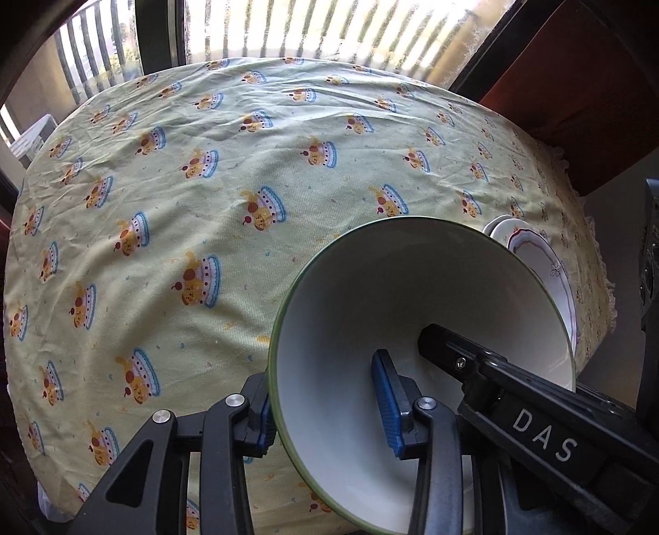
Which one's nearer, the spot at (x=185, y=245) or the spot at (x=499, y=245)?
spot at (x=499, y=245)
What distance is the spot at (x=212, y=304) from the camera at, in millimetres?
164
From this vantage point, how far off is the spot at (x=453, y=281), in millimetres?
120
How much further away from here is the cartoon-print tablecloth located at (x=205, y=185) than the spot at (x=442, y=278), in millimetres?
65
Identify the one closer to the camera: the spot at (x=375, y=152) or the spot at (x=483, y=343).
spot at (x=483, y=343)
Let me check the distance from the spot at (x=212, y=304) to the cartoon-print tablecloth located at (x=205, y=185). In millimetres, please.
104
